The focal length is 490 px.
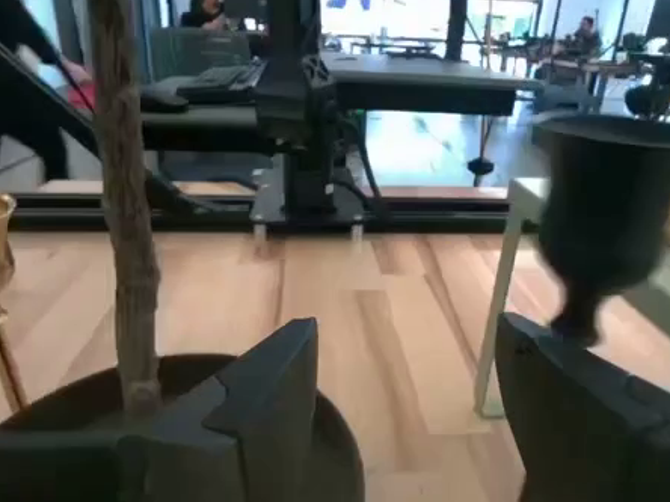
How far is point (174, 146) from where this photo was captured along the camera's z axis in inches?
32.86

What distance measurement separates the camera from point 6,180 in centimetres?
60.7

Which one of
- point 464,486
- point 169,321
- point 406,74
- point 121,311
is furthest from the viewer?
point 406,74

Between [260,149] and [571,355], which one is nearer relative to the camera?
[571,355]

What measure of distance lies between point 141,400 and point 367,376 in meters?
0.232

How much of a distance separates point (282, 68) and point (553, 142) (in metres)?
0.432

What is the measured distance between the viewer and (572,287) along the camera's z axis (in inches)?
3.91

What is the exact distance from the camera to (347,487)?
14.7 cm

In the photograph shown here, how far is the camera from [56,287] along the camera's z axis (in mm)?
441

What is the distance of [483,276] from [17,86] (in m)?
0.491

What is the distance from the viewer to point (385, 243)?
0.542 metres

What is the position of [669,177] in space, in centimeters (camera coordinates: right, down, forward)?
(5.9, -1.3, 8.1)

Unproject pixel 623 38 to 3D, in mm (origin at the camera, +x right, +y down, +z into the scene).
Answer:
(2481, -1825, 3994)

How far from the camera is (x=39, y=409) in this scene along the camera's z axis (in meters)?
0.173

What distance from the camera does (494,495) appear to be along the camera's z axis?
0.252 m

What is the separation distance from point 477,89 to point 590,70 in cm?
418.3

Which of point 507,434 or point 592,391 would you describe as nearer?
point 592,391

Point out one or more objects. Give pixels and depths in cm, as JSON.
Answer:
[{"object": "black holder", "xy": [605, 202], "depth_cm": 8.7}]
